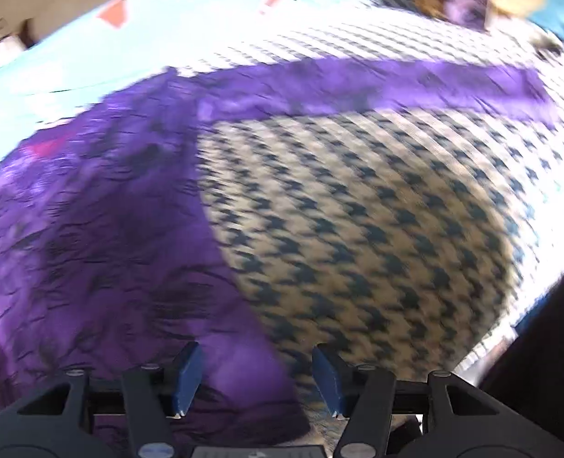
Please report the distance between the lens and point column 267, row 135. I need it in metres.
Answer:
0.299
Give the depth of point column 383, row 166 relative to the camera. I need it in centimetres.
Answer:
24.0
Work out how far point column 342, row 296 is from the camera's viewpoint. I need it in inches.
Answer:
7.1
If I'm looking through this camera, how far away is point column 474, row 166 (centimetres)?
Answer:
22.4
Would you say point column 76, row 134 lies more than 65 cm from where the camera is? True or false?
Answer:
False
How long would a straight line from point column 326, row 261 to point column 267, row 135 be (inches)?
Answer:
5.9
